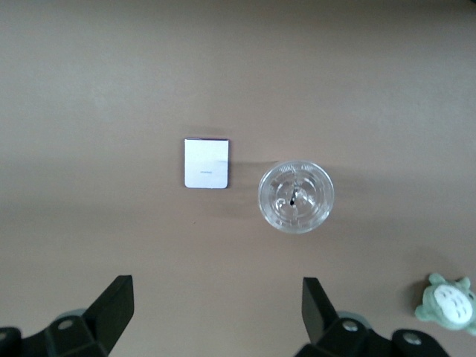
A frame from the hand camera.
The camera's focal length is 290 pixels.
**I'm about to grab the phone. How wide is it in centimeters? Round it. Leave out the unit.**
8

**Next, the distance between the phone near (207, 163) and the green plush near (446, 303). (in centimeters) Round it. Leave out the unit.**
48

